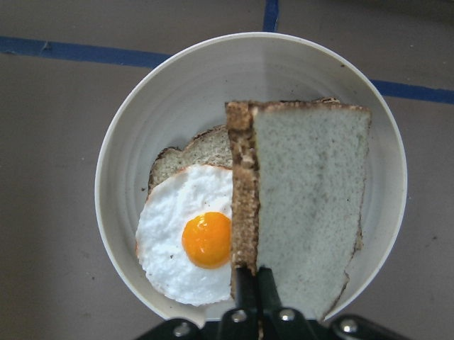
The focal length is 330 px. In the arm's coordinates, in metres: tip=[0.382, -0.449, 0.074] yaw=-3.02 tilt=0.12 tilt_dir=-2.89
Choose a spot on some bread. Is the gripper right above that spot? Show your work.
Bread: pixel (300, 151)
Spot straight below the gripper: (231, 239)
Error right in the picture ≈ 0.021 m
Error up in the picture ≈ 0.066 m
Picture right, in the arm's axes = (cos(yaw), sin(yaw)) = (cos(-3.02), sin(-3.02)) = (-0.993, -0.121)
Picture up, in the arm's axes = (-sin(yaw), cos(yaw)) = (0.121, -0.993)
Move = error right * picture right + error up * picture up = 0.021 * (-0.993, -0.121) + 0.066 * (0.121, -0.993) = (-0.013, -0.068) m
New position = tip + move = (0.382, -0.449) + (-0.013, -0.068) = (0.369, -0.517) m
Distance to move = sqrt((-0.013)^2 + (-0.068)^2) = 0.069 m
Lined up (within 0.02 m)? 0.069 >= 0.02, so no
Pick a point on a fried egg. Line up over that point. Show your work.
Fried egg: pixel (183, 229)
Spot straight below the gripper: (231, 239)
Error right in the picture ≈ -0.034 m
Error up in the picture ≈ 0.017 m
Picture right, in the arm's axes = (cos(yaw), sin(yaw)) = (cos(-3.02), sin(-3.02)) = (-0.993, -0.121)
Picture up, in the arm's axes = (-sin(yaw), cos(yaw)) = (0.121, -0.993)
Move = error right * picture right + error up * picture up = -0.034 * (-0.993, -0.121) + 0.017 * (0.121, -0.993) = (0.036, -0.013) m
New position = tip + move = (0.382, -0.449) + (0.036, -0.013) = (0.418, -0.462) m
Distance to move = sqrt(0.036^2 + (-0.013)^2) = 0.038 m
Lined up to begin with (within 0.02 m)? 0.038 >= 0.02, so no
